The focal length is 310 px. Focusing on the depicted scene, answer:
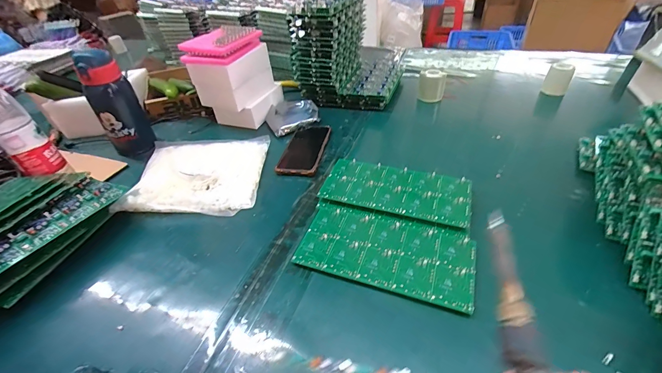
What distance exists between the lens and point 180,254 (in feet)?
1.440

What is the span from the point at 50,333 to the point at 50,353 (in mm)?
30

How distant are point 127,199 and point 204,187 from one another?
0.386 feet

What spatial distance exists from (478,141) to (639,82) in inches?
16.78

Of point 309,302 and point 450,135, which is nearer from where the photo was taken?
point 309,302

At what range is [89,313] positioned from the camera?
0.384 m

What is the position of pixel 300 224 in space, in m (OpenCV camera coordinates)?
(-0.047, 0.057, 0.468)

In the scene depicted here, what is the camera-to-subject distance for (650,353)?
1.006ft

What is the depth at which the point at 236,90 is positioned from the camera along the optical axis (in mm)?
656

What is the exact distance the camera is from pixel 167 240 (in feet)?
1.531

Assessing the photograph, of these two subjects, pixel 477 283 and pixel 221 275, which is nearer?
pixel 477 283

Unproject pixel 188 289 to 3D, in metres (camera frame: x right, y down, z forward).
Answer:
(-0.183, 0.132, 0.397)

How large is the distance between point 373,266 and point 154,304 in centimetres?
27.7

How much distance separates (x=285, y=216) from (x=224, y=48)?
35.9 cm

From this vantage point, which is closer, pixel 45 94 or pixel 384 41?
pixel 45 94

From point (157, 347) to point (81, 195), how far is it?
0.286 m

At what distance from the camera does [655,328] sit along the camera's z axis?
0.323 meters

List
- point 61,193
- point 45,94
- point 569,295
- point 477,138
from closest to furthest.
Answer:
point 569,295
point 61,193
point 477,138
point 45,94

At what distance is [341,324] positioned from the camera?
0.348m

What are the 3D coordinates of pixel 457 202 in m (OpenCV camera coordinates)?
(0.187, 0.024, 0.458)

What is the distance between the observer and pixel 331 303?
14.53 inches

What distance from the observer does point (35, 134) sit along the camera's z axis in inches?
20.27

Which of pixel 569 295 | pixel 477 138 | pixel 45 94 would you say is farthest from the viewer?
pixel 45 94
